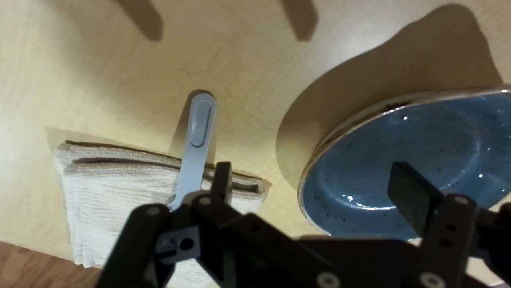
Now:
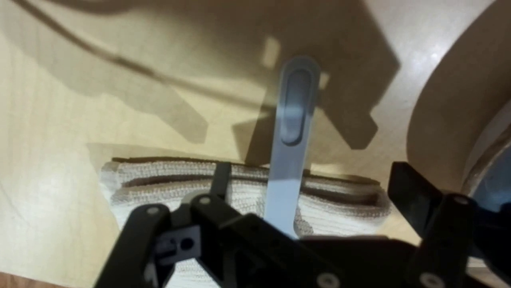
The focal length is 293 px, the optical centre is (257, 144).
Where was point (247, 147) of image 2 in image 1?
[169, 144]
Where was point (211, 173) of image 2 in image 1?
[141, 159]
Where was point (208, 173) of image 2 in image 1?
[139, 159]
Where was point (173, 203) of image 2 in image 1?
[111, 177]
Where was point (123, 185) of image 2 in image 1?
[74, 161]
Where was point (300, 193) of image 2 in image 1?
[203, 179]
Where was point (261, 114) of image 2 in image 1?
[179, 123]
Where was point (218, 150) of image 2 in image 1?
[148, 144]
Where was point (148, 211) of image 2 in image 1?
on the gripper
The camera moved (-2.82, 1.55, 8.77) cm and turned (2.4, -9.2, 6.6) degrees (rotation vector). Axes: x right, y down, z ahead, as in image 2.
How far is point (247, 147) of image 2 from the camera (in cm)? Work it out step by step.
Same point in image 1: (169, 144)
Lens distortion: small
With the camera's turn undone = (169, 144) rotated by (-2.4, 9.2, -6.6) degrees = (219, 163)
Shift in x = 219 − 247 = -28 px
Pixels from centre = 219 − 257 = -38 px
Depth = (focal length × move right − pixels from centre × move ahead) / shift = (293 × (-2.82) − (-38) × 8.77) / (-28) = (-826.26 − (-333.26)) / (-28) = -493 / (-28) = 17.6 cm
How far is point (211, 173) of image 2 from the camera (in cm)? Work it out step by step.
Same point in image 1: (141, 159)
Lens distortion: small
With the camera's turn undone = (141, 159) rotated by (-2.4, 9.2, -6.6) degrees = (195, 180)
Shift in x = 195 − 211 = -16 px
Pixels from centre = 195 − 257 = -62 px
Depth = (focal length × move right − pixels from centre × move ahead) / shift = (293 × (-2.82) − (-62) × 8.77) / (-16) = (-826.26 − (-543.74)) / (-16) = -282.52 / (-16) = 17.7 cm
